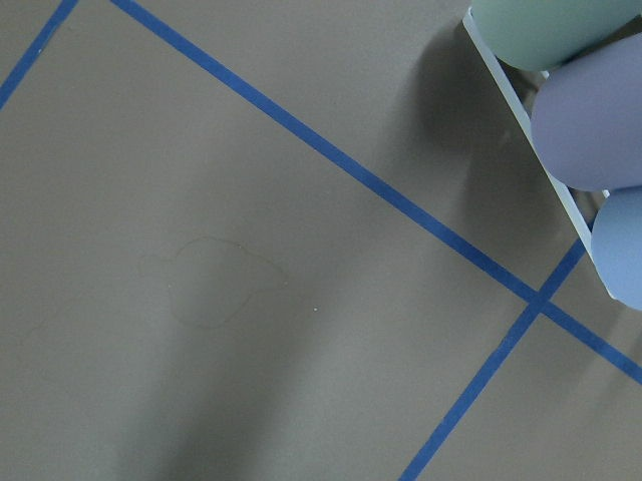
<question>I'd like to know the distance between the spot at pixel (x=410, y=335) and the spot at pixel (x=66, y=287). In mm, please. Answer in JSON.</question>
<answer>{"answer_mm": 251}</answer>
<question>Tell me the distance between the camera and the spot at pixel (x=66, y=287). In mm, please. Answer in JSON.</question>
<answer>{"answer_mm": 336}</answer>
<question>Guess how far the spot at pixel (x=410, y=335) is from the lens. In mm, please. Answer in JSON.</question>
<answer>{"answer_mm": 328}</answer>
<question>Could you work out the distance between the spot at pixel (x=231, y=118) and the spot at pixel (x=89, y=202)? In mm, please. Answer in JSON.</question>
<answer>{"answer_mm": 119}</answer>
<question>What is the depth value of the spot at pixel (x=89, y=202)? In mm, please. Answer in JSON.</question>
<answer>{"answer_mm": 335}</answer>
<question>Give an estimate of the distance between the spot at pixel (x=431, y=361) and the spot at pixel (x=99, y=321). In mm, please. Answer in JSON.</question>
<answer>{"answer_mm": 240}</answer>
<question>Looking at this photo, what's the depth of the spot at pixel (x=99, y=321)? In mm, please. Answer in JSON.</question>
<answer>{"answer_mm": 335}</answer>
<question>Find the depth of the spot at pixel (x=431, y=361). In mm, please. Answer in JSON.</question>
<answer>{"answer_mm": 327}</answer>
